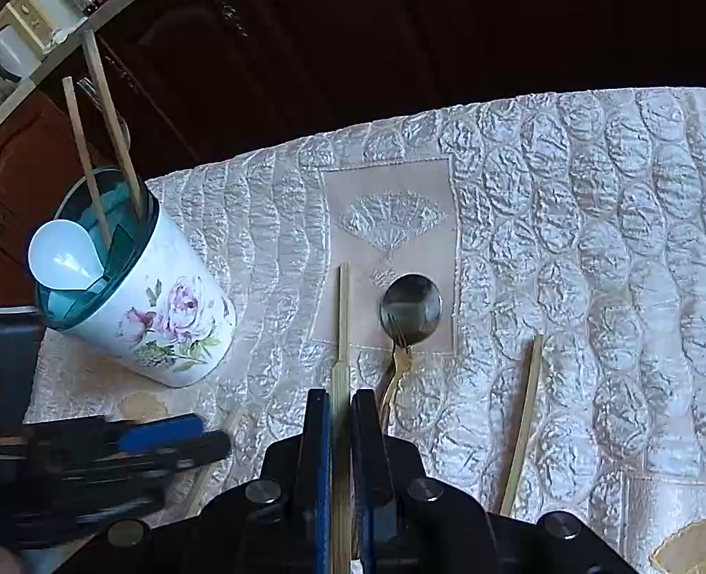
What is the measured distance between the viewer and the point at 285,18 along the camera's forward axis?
797 millimetres

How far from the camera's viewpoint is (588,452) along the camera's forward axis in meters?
0.180

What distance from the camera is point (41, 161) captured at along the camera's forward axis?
3.576 ft

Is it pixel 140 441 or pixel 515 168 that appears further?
pixel 515 168

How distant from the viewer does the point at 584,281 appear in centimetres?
23.2

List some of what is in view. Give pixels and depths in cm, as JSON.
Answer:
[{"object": "loose chopstick", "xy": [523, 422], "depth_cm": 20.3}, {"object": "white spoon", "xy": [61, 254], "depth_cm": 28.3}, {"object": "quilted white cloth", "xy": [649, 286], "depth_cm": 20.9}]

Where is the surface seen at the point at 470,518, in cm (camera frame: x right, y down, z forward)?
(2.2, 4.2, 7.2)

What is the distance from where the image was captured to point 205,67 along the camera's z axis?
93.8 cm

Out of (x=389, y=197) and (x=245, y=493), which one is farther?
(x=389, y=197)

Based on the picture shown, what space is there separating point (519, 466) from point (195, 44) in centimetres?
105.5

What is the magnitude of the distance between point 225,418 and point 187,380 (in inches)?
2.17

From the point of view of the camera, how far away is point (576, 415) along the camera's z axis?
0.194 meters

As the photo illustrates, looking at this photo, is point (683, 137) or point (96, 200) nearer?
point (683, 137)

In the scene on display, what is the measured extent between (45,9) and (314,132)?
108.9 centimetres

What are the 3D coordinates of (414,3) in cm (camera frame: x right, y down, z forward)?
(12.4, -53.8, 70.9)

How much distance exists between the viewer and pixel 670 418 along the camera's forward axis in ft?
0.551

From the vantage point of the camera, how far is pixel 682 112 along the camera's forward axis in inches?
8.09

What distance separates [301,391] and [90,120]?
1.328m
